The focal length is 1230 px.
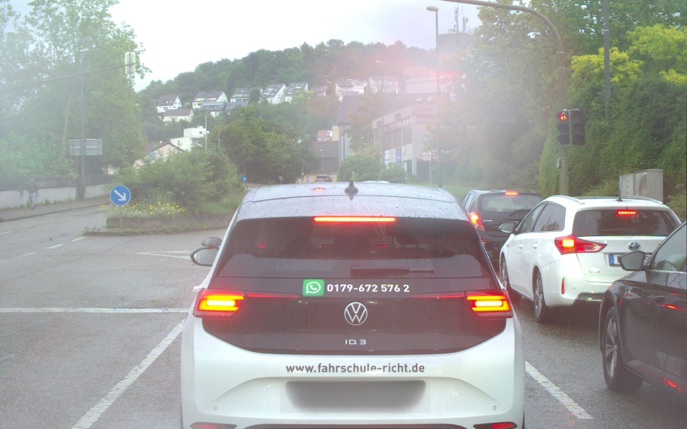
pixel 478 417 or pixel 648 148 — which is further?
pixel 648 148

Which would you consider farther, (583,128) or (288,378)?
(583,128)

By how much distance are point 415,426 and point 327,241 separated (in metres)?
0.95

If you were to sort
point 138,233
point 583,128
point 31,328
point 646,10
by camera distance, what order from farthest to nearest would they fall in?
point 646,10 → point 138,233 → point 583,128 → point 31,328

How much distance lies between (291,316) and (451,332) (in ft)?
2.49

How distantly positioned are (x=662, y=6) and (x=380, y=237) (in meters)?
56.1

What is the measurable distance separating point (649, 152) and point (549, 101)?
1516 centimetres

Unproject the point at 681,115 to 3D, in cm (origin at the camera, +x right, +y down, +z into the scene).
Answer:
(783, -216, 2821)

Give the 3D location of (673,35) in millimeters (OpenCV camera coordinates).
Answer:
(13155, -6866, 48582)

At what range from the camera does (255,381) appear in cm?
574

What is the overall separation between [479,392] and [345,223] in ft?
3.30

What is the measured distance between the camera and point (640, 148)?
2969 centimetres

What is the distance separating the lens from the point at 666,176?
27003mm

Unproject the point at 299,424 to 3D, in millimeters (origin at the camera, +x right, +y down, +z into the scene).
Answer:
(-196, 1000, 5749)

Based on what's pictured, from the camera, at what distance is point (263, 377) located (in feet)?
18.9

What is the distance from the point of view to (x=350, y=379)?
5.70 m

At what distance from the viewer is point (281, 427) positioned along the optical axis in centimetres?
572

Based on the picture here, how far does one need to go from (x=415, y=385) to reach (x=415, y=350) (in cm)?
17

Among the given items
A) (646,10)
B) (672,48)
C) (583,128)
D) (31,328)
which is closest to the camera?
(31,328)

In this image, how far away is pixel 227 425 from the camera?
5.81m

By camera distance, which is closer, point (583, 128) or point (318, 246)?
point (318, 246)

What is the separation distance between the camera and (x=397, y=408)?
5721 millimetres

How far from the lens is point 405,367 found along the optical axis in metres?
5.72
